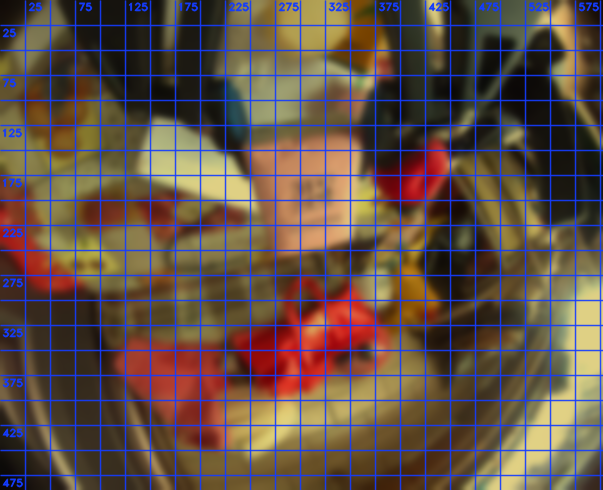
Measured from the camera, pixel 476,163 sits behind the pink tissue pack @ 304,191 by sixty-four centimetres.
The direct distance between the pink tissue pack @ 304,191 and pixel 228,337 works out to fifty-nine centimetres.
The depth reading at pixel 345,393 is seventy-seven centimetres.
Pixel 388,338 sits seventy-three centimetres from the camera.
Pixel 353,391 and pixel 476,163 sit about one hundred seven centimetres from each other.
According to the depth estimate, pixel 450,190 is ninety-six centimetres from the camera.
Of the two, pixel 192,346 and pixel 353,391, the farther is pixel 353,391.
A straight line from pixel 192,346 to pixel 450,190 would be one hundred twenty-one centimetres long.
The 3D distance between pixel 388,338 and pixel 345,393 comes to thirty centimetres.
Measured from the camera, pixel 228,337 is fifty-six centimetres away.
